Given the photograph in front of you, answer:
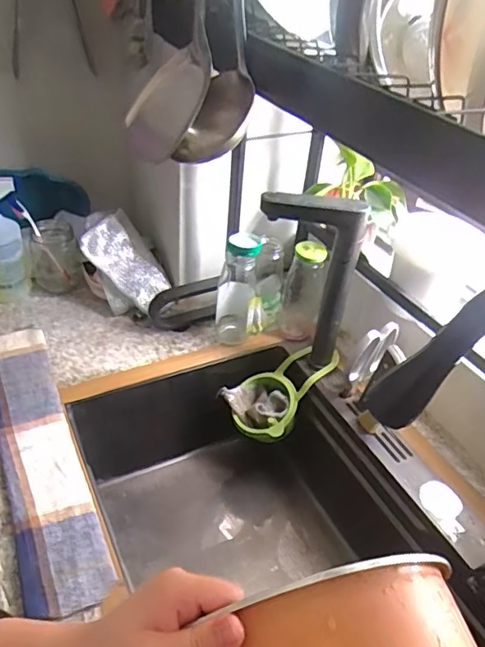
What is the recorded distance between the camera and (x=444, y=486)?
0.659 m

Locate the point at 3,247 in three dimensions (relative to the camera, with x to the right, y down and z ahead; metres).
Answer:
(-0.390, -0.123, 0.853)

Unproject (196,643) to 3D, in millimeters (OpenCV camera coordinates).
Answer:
(-24, 169, 265)

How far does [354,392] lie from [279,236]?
304 millimetres

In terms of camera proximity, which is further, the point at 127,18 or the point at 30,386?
the point at 127,18

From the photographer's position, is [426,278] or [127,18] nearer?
[426,278]

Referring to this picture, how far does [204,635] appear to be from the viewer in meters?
0.266

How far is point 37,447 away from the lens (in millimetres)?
655

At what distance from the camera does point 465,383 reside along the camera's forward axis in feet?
2.446

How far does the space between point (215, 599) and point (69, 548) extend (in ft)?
1.106

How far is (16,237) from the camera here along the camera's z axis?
872 millimetres

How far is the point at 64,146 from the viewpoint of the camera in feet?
3.594

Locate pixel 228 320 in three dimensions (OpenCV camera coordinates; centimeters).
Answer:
(-2.3, -0.4, 88.7)

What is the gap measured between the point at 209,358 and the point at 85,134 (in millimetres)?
553

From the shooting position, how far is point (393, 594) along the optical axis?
28.6 cm

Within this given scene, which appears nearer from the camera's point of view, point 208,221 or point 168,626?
point 168,626

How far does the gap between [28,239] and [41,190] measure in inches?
3.74

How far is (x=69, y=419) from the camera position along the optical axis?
0.719 meters

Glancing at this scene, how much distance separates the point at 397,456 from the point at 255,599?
476 mm

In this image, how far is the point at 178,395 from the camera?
0.841m

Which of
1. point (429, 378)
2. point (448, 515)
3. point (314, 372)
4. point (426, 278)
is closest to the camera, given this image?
point (429, 378)

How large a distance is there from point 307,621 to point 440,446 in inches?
20.14

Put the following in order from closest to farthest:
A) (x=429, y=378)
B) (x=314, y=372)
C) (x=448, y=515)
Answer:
(x=429, y=378), (x=448, y=515), (x=314, y=372)
